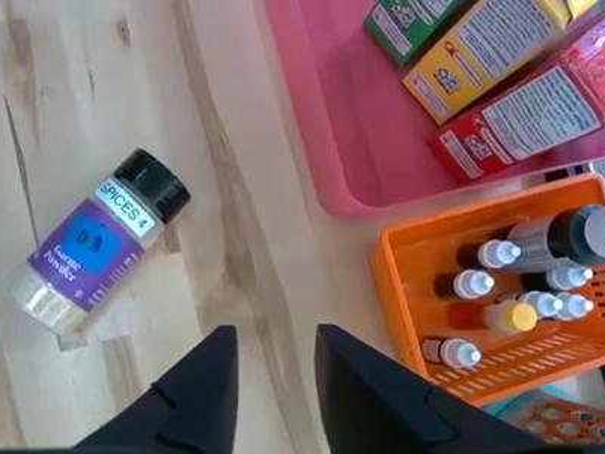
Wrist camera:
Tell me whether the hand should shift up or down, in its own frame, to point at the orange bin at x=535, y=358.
down
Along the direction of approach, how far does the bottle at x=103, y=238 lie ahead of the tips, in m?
0.161 metres
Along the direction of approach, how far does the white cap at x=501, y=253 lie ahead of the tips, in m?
0.189 metres
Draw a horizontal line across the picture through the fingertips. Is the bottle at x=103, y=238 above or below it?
above
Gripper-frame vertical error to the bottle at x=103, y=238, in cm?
down: 2.2 centimetres
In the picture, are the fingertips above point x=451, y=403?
yes
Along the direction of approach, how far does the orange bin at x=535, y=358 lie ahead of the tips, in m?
0.175 metres
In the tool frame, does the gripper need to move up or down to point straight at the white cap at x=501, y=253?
down
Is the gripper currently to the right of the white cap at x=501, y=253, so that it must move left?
no
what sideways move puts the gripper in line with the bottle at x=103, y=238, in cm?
left: 8.6 centimetres
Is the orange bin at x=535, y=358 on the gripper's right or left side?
right
